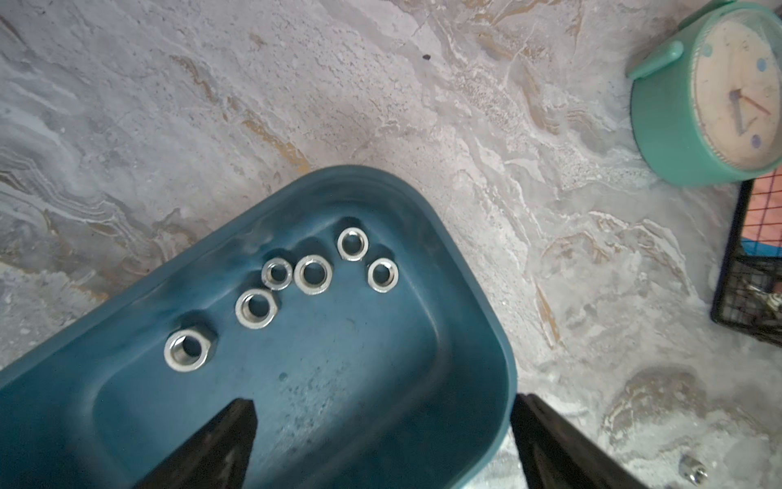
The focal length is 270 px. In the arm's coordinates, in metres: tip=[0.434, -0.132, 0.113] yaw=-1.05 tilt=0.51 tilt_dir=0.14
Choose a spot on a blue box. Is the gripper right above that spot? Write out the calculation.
Blue box: pixel (473, 291)
Where the gripper would land: (355, 328)
Offset right in the picture ≈ 0.054 m
Offset up in the picture ≈ 0.030 m
Picture right, in the arm's axes = (cos(yaw), sin(yaw)) = (cos(-1.05), sin(-1.05)) = (0.498, -0.867)
Picture up, in the arm's axes = (-sin(yaw), cos(yaw)) = (0.867, 0.498)
Move = offset right * picture right + offset up * picture up = 0.054 * (0.498, -0.867) + 0.030 * (0.867, 0.498) = (0.053, -0.032) m
New position = tip + move = (0.434, -0.132) + (0.053, -0.032) = (0.487, -0.164) m
Distance to move = sqrt(0.053^2 + (-0.032)^2) = 0.062 m
Lined up (within 0.02 m)? 0.062 >= 0.02, so no
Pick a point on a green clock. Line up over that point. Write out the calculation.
Green clock: pixel (697, 106)
Where the gripper would land: (355, 328)
Offset right in the picture ≈ 0.241 m
Offset up in the picture ≈ 0.145 m
Picture right, in the arm's axes = (cos(yaw), sin(yaw)) = (cos(-1.05), sin(-1.05)) = (0.498, -0.867)
Picture up, in the arm's axes = (-sin(yaw), cos(yaw)) = (0.867, 0.498)
Move = offset right * picture right + offset up * picture up = 0.241 * (0.498, -0.867) + 0.145 * (0.867, 0.498) = (0.246, -0.137) m
New position = tip + move = (0.434, -0.132) + (0.246, -0.137) = (0.680, -0.269) m
Distance to move = sqrt(0.246^2 + (-0.137)^2) = 0.282 m
Already lined up (within 0.02 m)? 0.282 >= 0.02, so no
